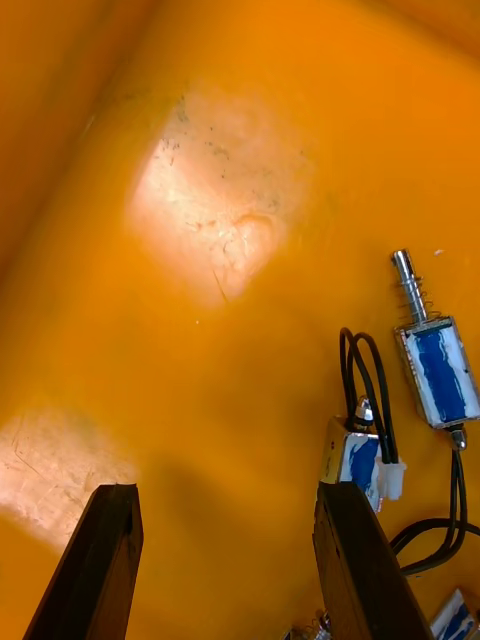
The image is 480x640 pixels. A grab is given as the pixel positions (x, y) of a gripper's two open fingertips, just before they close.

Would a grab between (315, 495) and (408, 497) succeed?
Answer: No

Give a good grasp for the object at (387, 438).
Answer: [[318, 393], [423, 389]]

